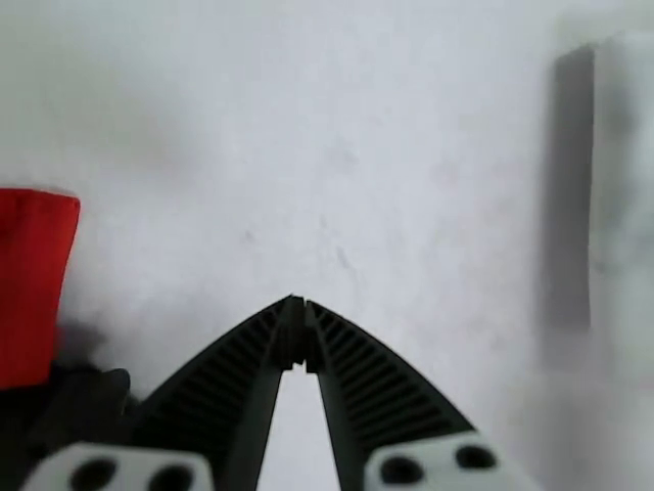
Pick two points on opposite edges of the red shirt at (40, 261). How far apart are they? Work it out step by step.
True span ≈ 7.4 cm
Edge pixels: (40, 190), (40, 383)
Span in pixels = 383 - 190 = 193 px
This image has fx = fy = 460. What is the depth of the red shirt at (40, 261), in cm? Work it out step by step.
Depth = focal length × true span / span in pixels = 460 × 7.4 / 193 = 17.6 cm
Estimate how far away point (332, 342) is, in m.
0.112
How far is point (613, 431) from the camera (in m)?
0.218
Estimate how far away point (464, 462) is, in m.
0.077
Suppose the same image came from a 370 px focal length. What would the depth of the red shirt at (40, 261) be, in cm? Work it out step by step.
Depth = focal length × true span / span in pixels = 370 × 7.4 / 193 = 14.2 cm
